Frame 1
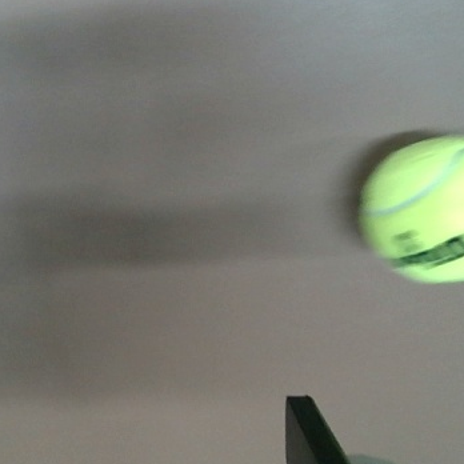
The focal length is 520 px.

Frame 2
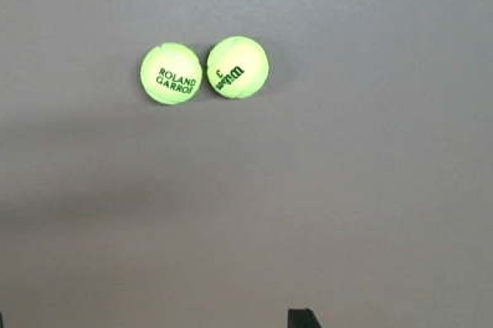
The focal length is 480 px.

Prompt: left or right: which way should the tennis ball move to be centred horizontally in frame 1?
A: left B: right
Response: A

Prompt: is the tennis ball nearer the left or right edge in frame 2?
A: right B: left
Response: B

